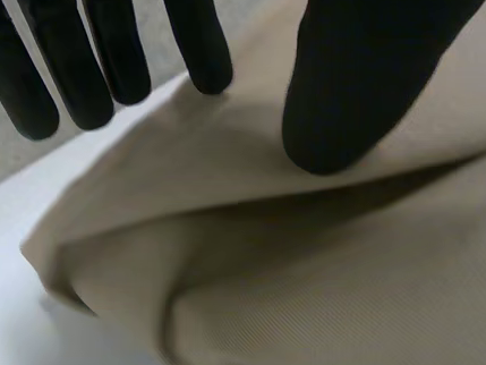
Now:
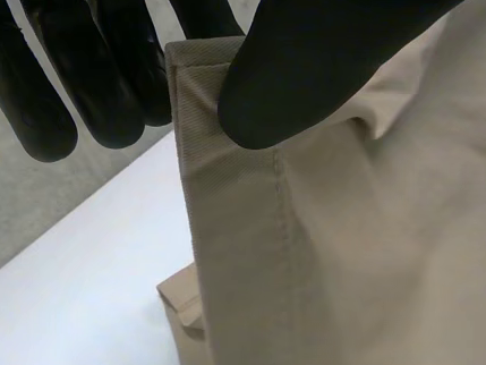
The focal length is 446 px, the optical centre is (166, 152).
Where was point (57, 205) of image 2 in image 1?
[16, 151]
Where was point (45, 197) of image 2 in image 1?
[1, 137]
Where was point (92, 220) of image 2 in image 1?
[62, 167]
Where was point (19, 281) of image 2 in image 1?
out of view
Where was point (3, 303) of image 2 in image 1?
out of view
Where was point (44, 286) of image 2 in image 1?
out of view
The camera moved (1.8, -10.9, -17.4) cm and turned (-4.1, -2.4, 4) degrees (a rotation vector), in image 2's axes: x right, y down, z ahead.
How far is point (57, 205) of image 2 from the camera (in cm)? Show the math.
Match in image 1: (16, 151)
Lens distortion: small
With the camera's turn undone = (16, 151) rotated by (4.1, 2.4, -4) degrees = (35, 129)
Disparity in y = 129 − 205 = -76 px
Pixels from centre = 129 − 152 = -23 px
Depth = (focal length × move down − pixels from centre × move ahead) / disparity = (446 × (-10.9) − (-23) × (-17.4)) / (-76) = (-4861.4 − 400.2) / (-76) = -5261.6 / (-76) = 69.2 cm
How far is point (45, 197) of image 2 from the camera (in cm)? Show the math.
Match in image 1: (1, 137)
Lens distortion: small
With the camera's turn undone = (1, 137) rotated by (4.1, 2.4, -4) degrees = (20, 116)
Disparity in y = 116 − 197 = -81 px
Pixels from centre = 116 − 152 = -36 px
Depth = (focal length × move down − pixels from centre × move ahead) / disparity = (446 × (-10.9) − (-36) × (-17.4)) / (-81) = (-4861.4 − 626.4) / (-81) = -5487.8 / (-81) = 67.8 cm
